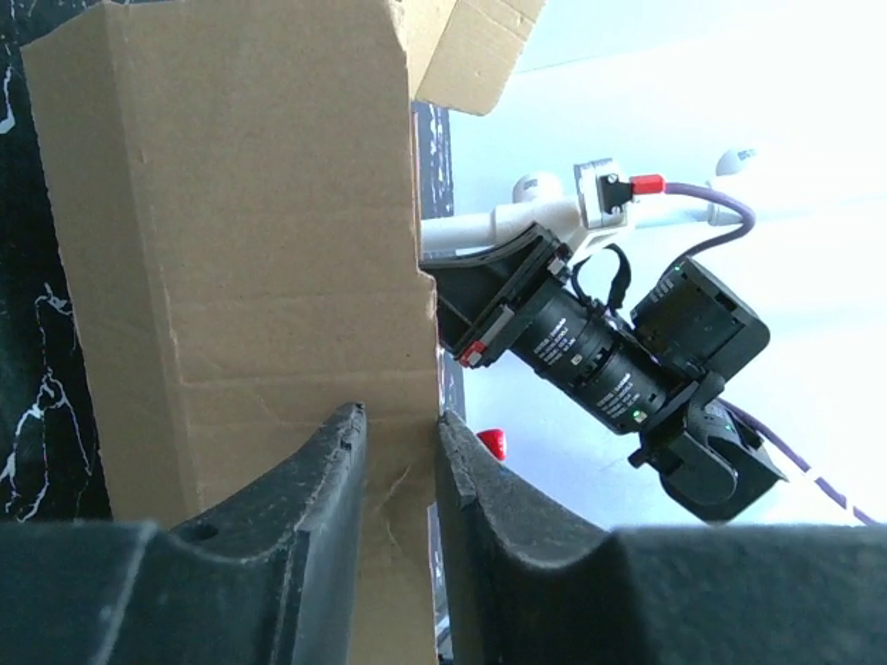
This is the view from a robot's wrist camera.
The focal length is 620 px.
TCP to the cardboard at <223, 105> along tool axis: 0.036 m
the cardboard at <223, 105> horizontal side vs hand: left
